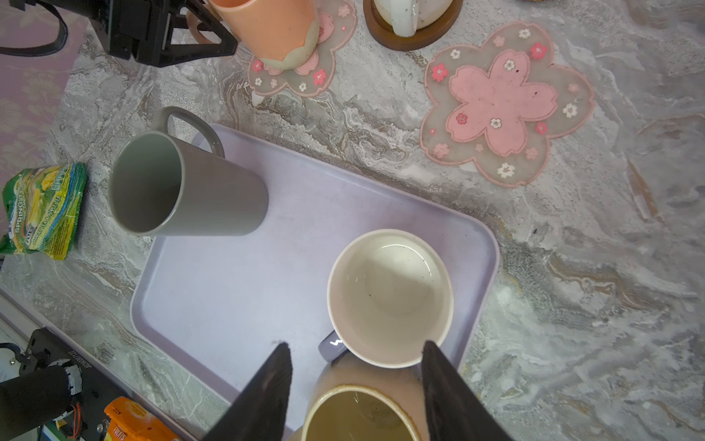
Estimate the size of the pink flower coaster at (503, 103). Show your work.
True size ≈ 14.3 cm
Edges: (438, 52), (549, 149)
Size in the image = √((549 − 438)² + (149 − 52)²) = 147 px
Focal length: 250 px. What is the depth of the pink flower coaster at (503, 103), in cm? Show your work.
Distance = focal length × true size ÷ size in the image = 250 × 14.3 ÷ 147 = 24.3 cm
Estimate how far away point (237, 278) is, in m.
0.30
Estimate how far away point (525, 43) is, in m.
0.24
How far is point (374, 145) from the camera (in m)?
0.28
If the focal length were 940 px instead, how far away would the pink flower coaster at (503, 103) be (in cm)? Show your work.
Distance = focal length × true size ÷ size in the image = 940 × 14.3 ÷ 147 = 91.4 cm
